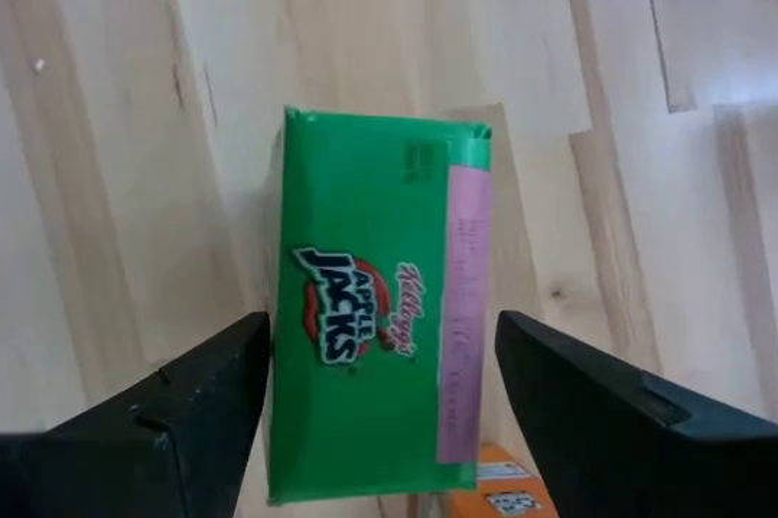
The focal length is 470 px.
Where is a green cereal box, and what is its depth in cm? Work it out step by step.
Pixel: (387, 178)
Opposite edges: (277, 306), (482, 316)
Size in the image = sqrt((482 - 277)^2 + (316 - 306)^2) = 205 px
Physical size: about 3.8 cm
Distance from the camera = focal length * physical size / size in the image = 470 * 3.8 / 205 = 8.7 cm
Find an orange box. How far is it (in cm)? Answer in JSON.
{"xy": [508, 497], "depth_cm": 17.5}
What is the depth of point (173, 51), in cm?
19.8
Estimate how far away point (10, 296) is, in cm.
19.2
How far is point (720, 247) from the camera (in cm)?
24.1
